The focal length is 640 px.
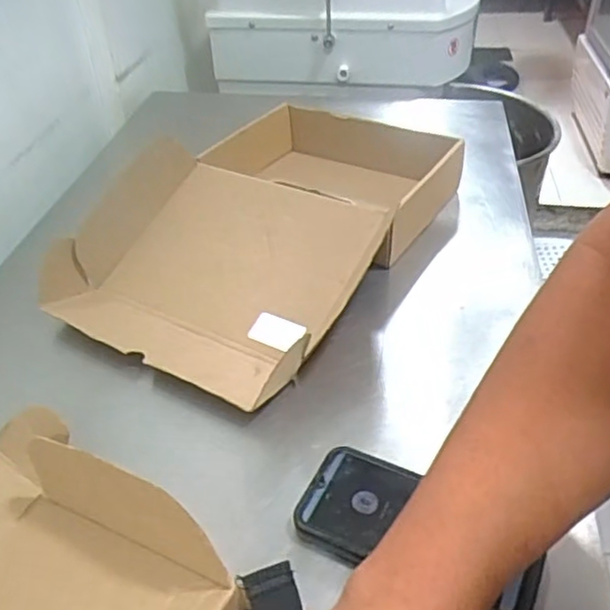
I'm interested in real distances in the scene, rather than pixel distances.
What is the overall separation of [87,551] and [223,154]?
20.93 inches

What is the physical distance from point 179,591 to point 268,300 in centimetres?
31.1

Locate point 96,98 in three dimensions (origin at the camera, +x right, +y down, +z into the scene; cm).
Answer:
(-32.3, -31.9, 99.0)

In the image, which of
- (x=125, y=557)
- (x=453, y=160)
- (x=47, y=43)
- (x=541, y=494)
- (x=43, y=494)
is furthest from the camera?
(x=47, y=43)

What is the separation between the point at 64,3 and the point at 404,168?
54.0 centimetres

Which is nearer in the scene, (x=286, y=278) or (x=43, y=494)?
(x=43, y=494)

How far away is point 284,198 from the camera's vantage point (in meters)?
0.698

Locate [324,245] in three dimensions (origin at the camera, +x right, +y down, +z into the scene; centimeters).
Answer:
(2.1, -6.2, 66.4)

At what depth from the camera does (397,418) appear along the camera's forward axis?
1.760 ft

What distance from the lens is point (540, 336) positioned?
31.9cm

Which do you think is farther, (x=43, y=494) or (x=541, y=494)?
(x=43, y=494)

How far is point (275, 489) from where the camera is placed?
1.627ft

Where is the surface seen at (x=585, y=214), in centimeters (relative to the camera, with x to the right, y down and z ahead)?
(89.7, -29.1, 204.5)

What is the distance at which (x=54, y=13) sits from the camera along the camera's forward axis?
889 mm

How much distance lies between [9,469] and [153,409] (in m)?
0.122

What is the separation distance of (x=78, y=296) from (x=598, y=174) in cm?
202.5

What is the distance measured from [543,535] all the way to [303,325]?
337 millimetres

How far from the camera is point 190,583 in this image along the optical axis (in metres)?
0.378

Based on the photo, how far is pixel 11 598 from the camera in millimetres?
420

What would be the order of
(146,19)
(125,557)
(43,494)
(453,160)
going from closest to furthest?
(125,557) → (43,494) → (453,160) → (146,19)

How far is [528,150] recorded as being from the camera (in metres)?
1.553

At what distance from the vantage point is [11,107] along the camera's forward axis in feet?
2.728

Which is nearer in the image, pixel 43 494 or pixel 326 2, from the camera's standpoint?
pixel 43 494
